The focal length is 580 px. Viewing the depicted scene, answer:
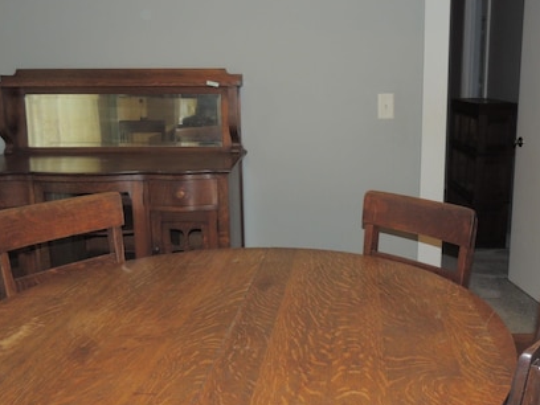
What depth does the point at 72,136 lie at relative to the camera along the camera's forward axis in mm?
2770

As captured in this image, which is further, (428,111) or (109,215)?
(428,111)

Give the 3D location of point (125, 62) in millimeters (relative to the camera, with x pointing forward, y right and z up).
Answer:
(2705, -654, 638)

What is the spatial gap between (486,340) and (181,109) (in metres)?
1.90

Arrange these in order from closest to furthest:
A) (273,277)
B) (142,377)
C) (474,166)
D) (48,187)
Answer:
(142,377) → (273,277) → (48,187) → (474,166)

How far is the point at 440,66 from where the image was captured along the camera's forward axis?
2573 mm

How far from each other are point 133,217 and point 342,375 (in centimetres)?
155

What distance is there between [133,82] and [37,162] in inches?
20.5

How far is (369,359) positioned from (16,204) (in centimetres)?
180

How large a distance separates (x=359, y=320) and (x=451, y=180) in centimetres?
382

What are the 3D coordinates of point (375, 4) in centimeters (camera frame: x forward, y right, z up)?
(255, 47, 89)

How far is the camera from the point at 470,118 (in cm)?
437

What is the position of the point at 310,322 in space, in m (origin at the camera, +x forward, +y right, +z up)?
(1.28, 0.09, -0.26)

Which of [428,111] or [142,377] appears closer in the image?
[142,377]

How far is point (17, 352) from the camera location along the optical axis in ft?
3.92

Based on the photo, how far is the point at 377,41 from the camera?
102 inches

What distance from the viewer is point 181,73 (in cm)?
264

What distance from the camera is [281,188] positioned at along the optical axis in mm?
2755

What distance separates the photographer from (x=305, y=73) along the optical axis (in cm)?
265

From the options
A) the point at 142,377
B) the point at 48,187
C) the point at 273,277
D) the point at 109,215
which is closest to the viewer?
the point at 142,377

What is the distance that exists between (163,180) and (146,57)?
69 cm

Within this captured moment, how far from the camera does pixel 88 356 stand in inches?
45.9

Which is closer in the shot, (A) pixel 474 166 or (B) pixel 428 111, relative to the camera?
(B) pixel 428 111
